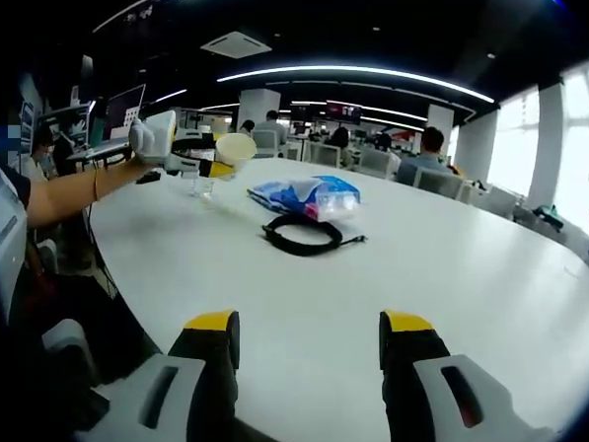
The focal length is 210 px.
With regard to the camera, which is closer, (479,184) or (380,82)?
(479,184)

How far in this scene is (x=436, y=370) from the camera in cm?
4.5

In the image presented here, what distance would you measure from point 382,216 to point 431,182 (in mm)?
1232

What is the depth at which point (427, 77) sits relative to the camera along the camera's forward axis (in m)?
2.76

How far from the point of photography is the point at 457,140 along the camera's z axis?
4497 millimetres

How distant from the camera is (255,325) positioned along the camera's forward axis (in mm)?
181

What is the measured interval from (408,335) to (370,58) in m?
4.72

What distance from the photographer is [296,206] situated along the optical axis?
15.62 inches

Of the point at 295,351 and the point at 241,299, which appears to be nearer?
the point at 295,351

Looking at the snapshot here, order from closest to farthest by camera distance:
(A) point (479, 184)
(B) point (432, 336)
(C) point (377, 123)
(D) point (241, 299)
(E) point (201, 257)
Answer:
(B) point (432, 336), (D) point (241, 299), (E) point (201, 257), (A) point (479, 184), (C) point (377, 123)

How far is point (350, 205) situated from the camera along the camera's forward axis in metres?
0.38

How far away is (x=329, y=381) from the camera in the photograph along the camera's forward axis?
0.428 feet

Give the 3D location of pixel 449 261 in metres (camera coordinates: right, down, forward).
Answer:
(0.296, 0.079, 0.316)

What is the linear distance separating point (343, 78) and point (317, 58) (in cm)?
129.6

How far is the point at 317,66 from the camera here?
12.009ft

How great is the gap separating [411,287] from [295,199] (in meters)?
0.26

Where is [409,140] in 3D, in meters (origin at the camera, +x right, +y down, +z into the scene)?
(3.191, -2.255, 4.882)
